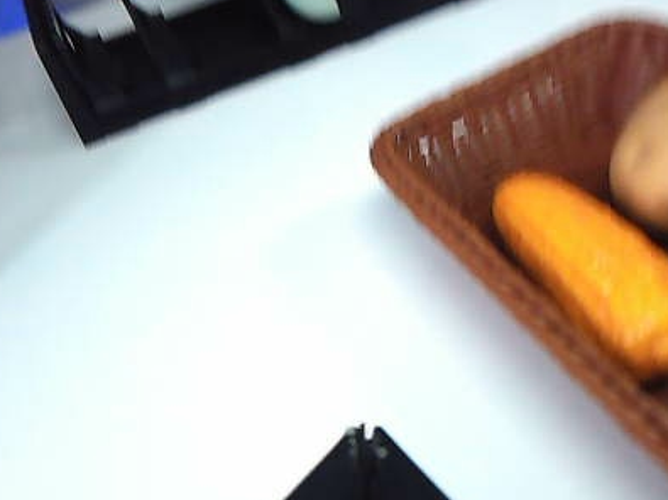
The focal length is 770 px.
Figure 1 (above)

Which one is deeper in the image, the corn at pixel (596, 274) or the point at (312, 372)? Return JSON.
{"answer": "point at (312, 372)"}

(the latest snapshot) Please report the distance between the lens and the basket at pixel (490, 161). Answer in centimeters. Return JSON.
{"answer_cm": 44.7}

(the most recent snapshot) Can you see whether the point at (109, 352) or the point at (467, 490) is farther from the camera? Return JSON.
{"answer": "point at (109, 352)"}

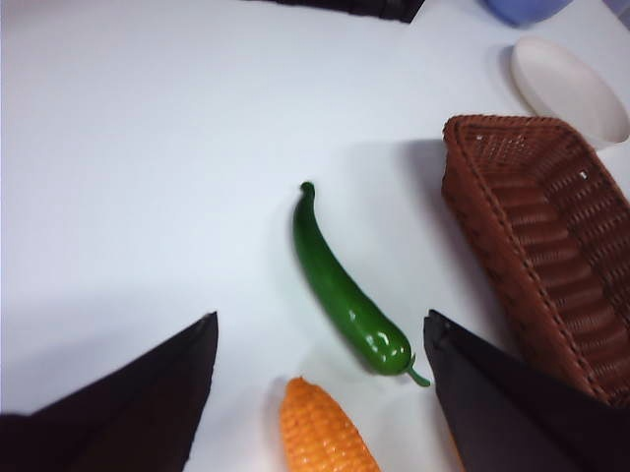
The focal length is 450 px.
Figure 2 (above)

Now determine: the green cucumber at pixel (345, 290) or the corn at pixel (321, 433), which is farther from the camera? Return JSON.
{"answer": "green cucumber"}

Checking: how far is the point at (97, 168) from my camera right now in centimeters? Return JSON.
{"answer_cm": 31.0}

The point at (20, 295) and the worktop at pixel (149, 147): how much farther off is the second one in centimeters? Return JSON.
{"answer_cm": 8.3}

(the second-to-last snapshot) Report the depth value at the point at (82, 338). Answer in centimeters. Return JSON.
{"answer_cm": 44.2}

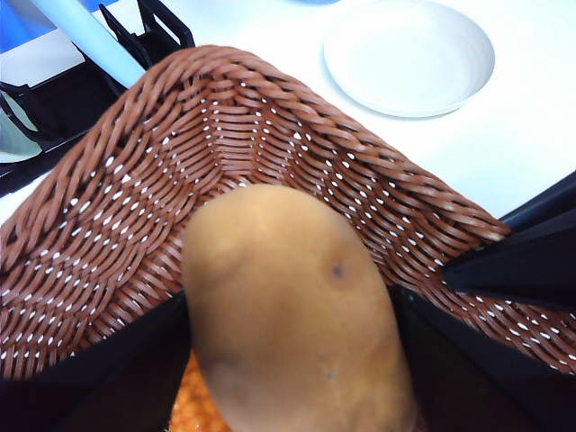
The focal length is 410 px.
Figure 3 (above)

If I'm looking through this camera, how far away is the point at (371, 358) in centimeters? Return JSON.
{"answer_cm": 9.9}

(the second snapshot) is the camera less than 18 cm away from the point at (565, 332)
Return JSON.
{"answer": false}

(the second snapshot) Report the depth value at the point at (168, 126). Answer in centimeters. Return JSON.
{"answer_cm": 35.2}

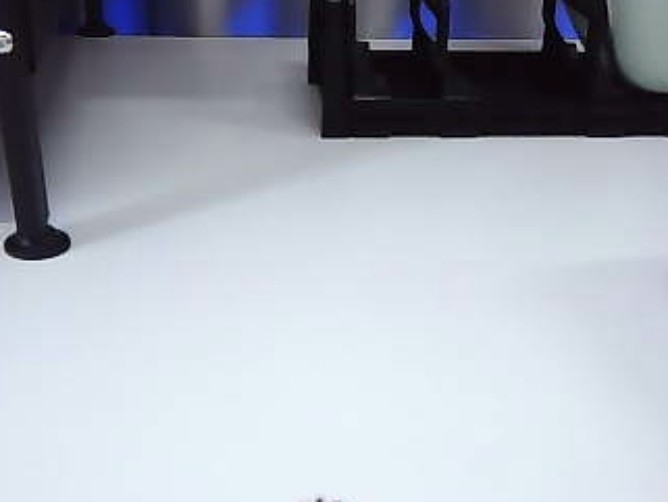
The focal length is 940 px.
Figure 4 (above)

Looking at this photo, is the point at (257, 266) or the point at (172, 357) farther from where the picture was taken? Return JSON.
{"answer": "point at (257, 266)"}

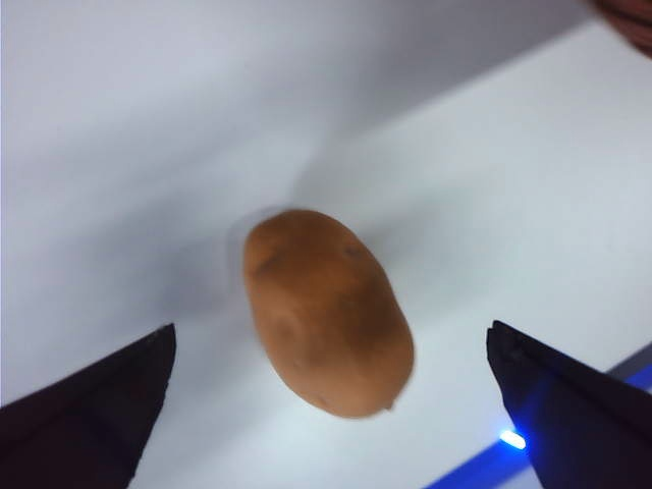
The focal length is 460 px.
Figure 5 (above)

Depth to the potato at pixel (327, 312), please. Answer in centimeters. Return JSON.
{"answer_cm": 16.5}

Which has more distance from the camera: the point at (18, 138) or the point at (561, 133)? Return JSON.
{"answer": "point at (561, 133)"}

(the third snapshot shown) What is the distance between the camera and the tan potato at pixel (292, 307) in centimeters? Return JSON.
{"answer_cm": 9.5}

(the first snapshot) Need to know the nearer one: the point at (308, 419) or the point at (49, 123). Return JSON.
{"answer": "point at (308, 419)"}

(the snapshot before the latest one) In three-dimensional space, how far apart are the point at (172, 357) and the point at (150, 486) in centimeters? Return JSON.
{"answer_cm": 7.4}

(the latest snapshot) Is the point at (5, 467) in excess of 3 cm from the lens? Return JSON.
{"answer": true}

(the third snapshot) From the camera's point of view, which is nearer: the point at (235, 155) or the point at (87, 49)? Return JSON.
{"answer": "point at (235, 155)"}

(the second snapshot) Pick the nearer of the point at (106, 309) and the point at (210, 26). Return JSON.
{"answer": "point at (106, 309)"}

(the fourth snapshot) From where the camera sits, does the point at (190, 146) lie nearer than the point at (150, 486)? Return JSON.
{"answer": false}

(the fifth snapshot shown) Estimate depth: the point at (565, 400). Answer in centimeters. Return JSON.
{"answer_cm": 9.2}

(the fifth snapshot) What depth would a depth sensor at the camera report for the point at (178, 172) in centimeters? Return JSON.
{"answer_cm": 23.5}

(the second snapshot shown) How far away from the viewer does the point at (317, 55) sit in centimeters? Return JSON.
{"answer_cm": 47.5}

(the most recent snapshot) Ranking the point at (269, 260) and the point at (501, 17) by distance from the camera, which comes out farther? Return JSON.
{"answer": "point at (501, 17)"}

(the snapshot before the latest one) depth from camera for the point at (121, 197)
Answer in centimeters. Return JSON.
{"answer_cm": 48.7}

